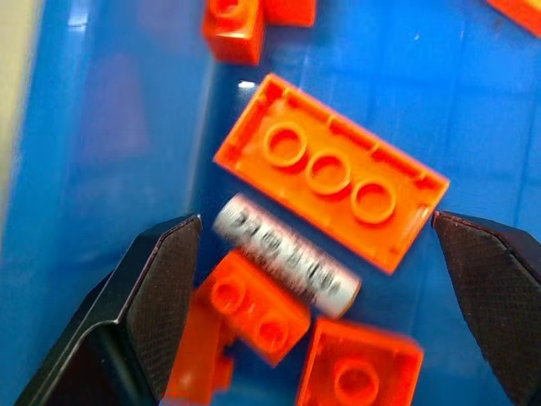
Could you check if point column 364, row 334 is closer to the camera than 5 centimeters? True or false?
False.

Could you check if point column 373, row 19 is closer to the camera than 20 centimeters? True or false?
True.

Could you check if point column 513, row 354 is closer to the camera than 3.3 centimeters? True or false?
False.

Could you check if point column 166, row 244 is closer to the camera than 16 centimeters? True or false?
True.

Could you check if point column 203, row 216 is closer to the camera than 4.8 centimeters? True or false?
False.

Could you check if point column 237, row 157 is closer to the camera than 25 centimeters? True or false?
True.

